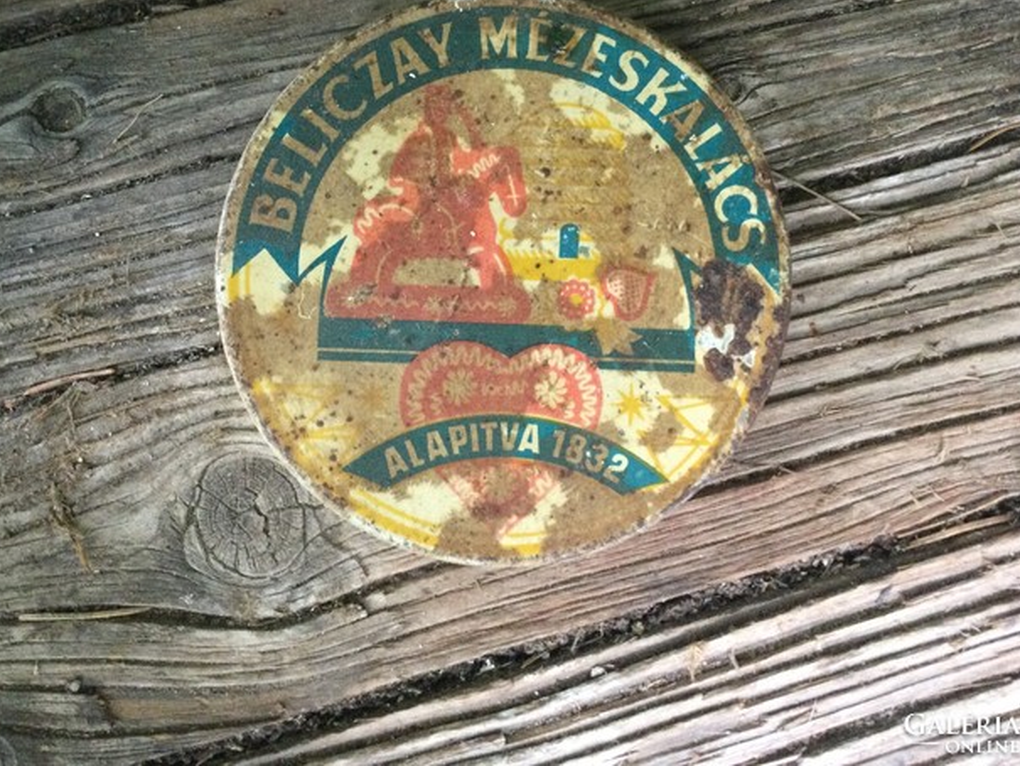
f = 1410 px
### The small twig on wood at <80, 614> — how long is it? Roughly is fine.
34 millimeters.

